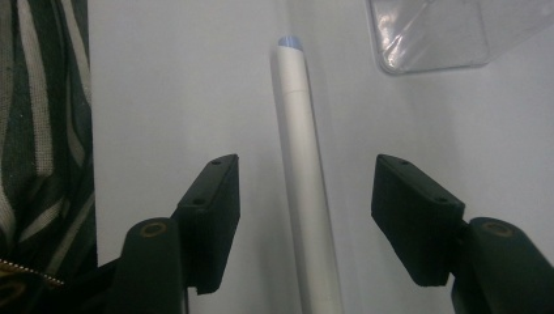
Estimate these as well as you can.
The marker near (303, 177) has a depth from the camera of 13.0 cm.
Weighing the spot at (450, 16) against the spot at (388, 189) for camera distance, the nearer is the spot at (388, 189).
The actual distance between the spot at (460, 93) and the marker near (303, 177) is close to 9.5 cm.
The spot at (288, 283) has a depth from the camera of 13.3 cm.
